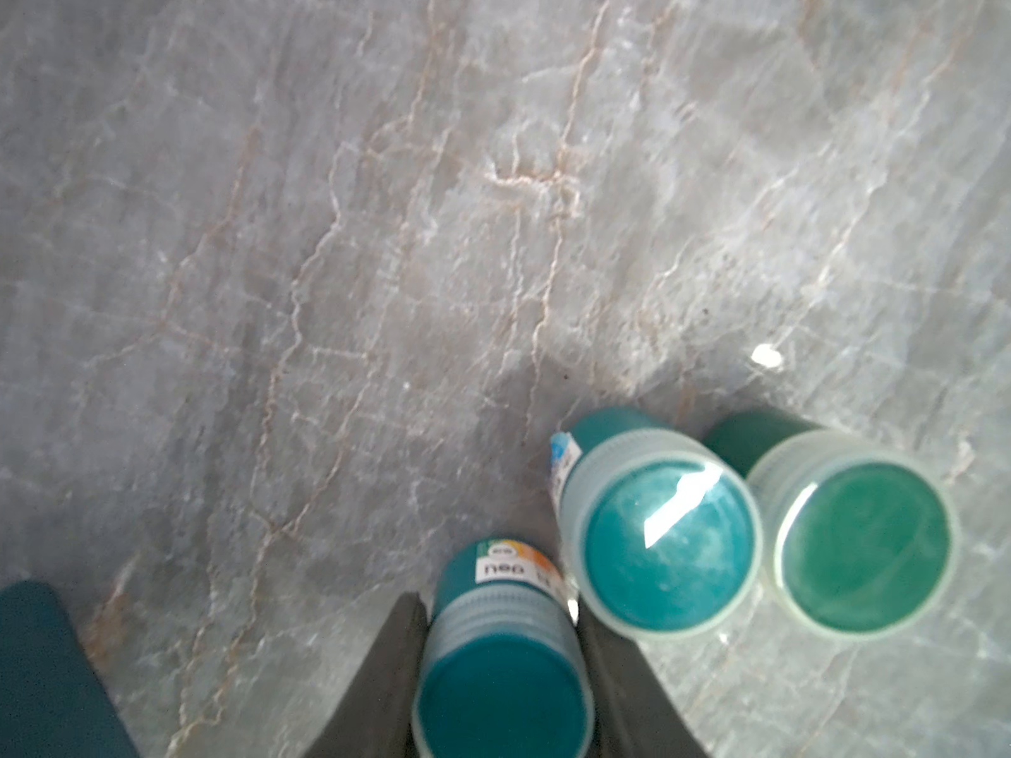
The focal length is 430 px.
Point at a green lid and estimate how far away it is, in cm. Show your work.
Pixel: (469, 706)
Edges: (419, 696), (583, 696)
Apparent size = 583 - 419 = 164 px
Actual size ~ 2.8 cm
Distance from the camera = focal length * actual size / apparent size = 430 * 2.8 / 164 = 7.3 cm
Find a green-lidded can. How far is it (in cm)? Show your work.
Pixel: (856, 511)
Edges: (765, 544), (927, 472)
Apparent size = sqrt((927 - 765)**2 + (544 - 472)**2) = 177 px
Actual size ~ 3.0 cm
Distance from the camera = focal length * actual size / apparent size = 430 * 3.0 / 177 = 7.3 cm
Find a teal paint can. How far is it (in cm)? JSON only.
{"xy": [654, 506], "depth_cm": 7.3}
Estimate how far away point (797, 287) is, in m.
0.099
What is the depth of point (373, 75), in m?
0.093
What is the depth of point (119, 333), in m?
0.100
